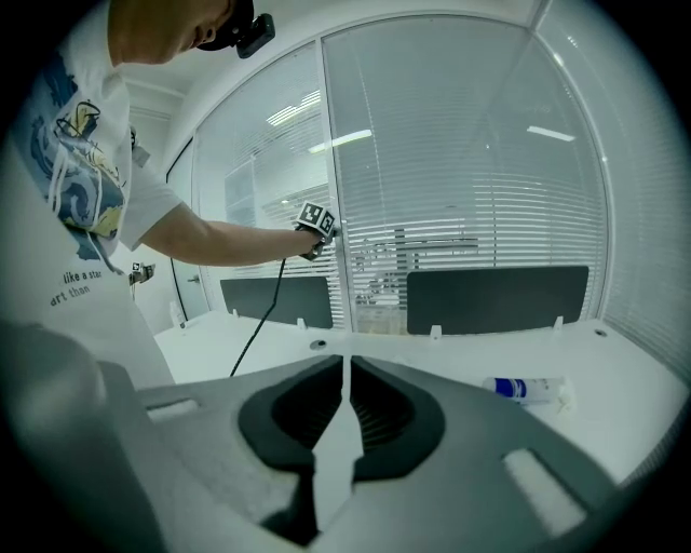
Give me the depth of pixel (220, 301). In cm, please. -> 99.8 cm
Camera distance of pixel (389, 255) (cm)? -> 57.0 cm
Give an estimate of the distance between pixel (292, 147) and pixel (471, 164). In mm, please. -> 732 mm
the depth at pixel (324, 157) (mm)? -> 579 mm
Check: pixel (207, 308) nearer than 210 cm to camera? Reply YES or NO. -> YES
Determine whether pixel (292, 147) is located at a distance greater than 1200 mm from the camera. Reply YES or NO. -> NO
